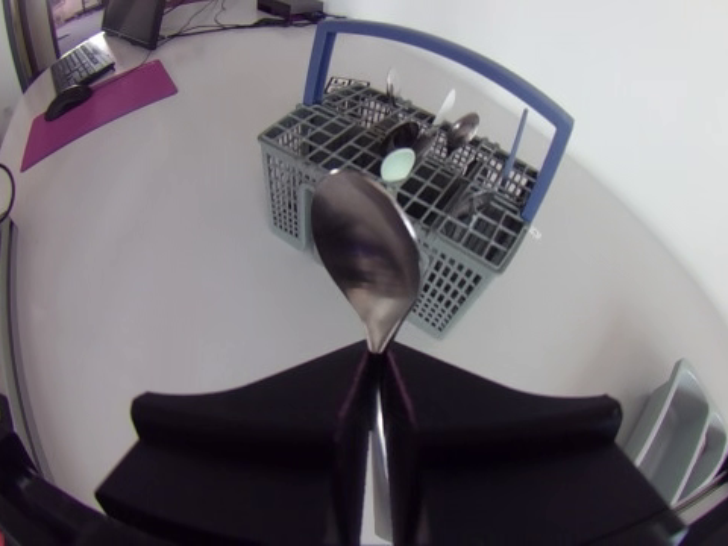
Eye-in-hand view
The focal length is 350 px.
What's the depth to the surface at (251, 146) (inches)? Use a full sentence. The distance between the lens and the surface at (251, 146) is 17.1in.
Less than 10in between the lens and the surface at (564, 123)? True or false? True.
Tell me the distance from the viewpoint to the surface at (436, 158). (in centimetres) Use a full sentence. Relative to the camera, the surface at (436, 158) sits at a depth of 26.7cm.
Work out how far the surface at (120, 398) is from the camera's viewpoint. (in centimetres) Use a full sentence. Seen from the camera, the surface at (120, 398) lies at a depth of 23.6cm.
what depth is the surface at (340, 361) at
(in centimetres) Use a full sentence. From where the picture was taken, the surface at (340, 361) is about 8.5cm away.
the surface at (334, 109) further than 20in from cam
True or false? False.
